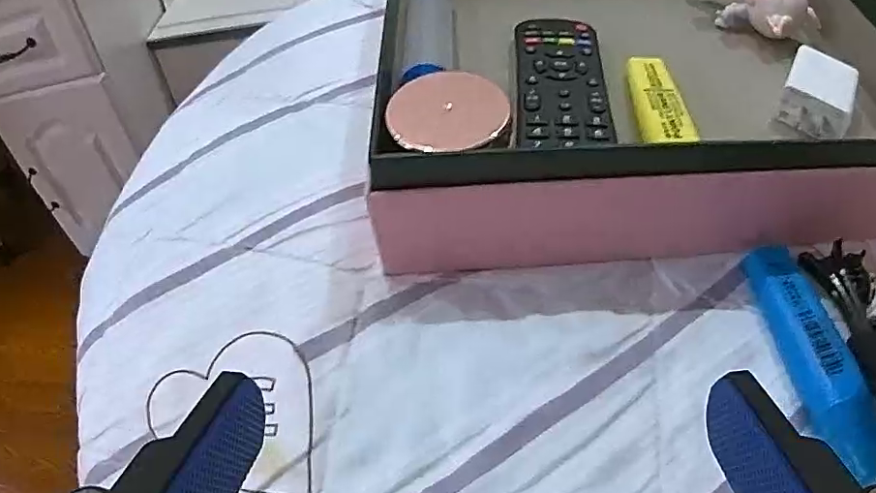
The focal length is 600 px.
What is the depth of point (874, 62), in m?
0.28
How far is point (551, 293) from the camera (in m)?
0.22
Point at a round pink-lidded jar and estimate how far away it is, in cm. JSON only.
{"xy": [447, 115], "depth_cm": 20.4}
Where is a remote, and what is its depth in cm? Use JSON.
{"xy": [561, 84], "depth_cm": 27.4}
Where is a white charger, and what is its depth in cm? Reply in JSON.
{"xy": [820, 89], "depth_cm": 26.2}
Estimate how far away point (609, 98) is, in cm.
28.9
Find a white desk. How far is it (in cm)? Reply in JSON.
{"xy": [12, 2], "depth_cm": 62.1}
